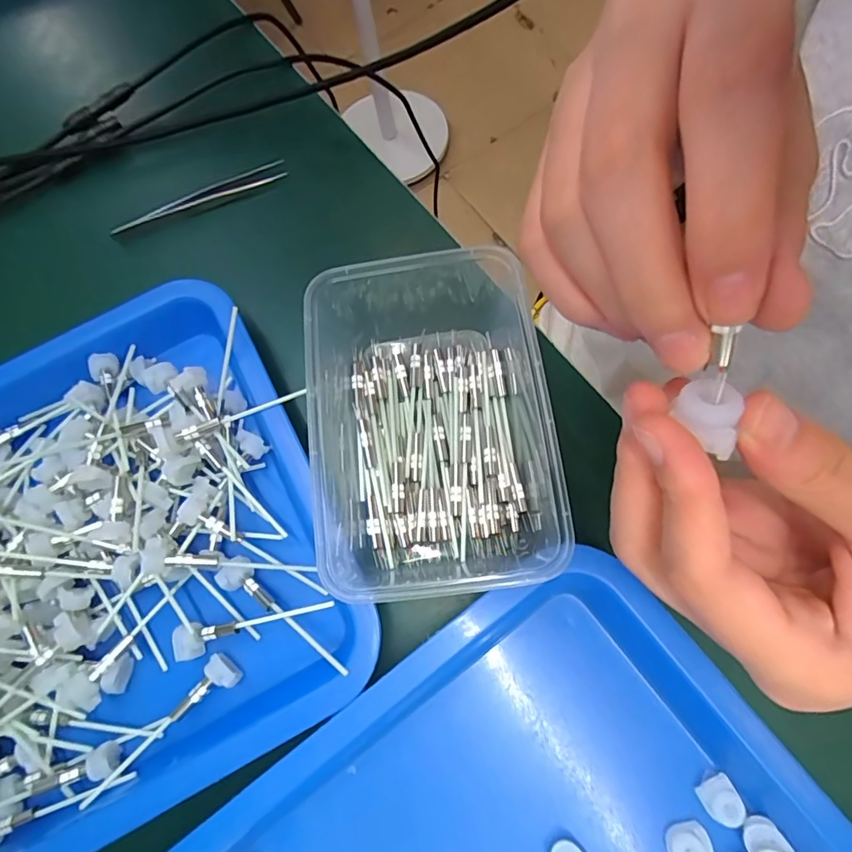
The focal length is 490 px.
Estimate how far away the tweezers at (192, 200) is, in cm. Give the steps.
Opposite edges: (109, 234), (285, 168)
True size parallel to the image plane: about 13.3 cm
Apparent size = sqrt((285 - 109)^2 + (234 - 168)^2) = 188 px
Depth = focal length * true size / apparent size = 490 * 13.3 / 188 = 34.7 cm
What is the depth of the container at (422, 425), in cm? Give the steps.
Opposite edges: (445, 250), (445, 596)
True size parallel to the image plane: about 18.8 cm
Apparent size = 596 - 250 = 346 px
Depth = focal length * true size / apparent size = 490 * 18.8 / 346 = 26.6 cm
